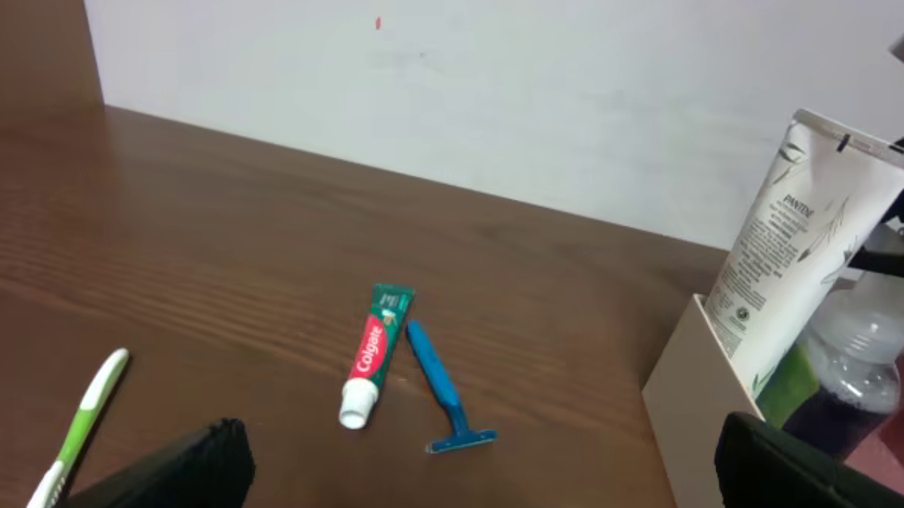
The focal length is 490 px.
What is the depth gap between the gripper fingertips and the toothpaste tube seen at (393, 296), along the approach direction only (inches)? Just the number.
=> 10.5
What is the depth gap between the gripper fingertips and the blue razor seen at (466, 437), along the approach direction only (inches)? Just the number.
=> 5.8
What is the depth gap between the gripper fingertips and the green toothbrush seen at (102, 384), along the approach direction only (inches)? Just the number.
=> 5.7
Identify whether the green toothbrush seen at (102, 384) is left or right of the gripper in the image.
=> left
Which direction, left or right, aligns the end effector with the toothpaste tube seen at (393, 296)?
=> left
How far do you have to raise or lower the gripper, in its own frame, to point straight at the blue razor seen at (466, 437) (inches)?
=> down by 5.8
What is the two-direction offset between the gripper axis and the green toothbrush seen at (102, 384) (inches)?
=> left by 8.2 / down by 4.2
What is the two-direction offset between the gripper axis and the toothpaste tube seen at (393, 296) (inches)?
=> left by 2.5 / down by 4.7
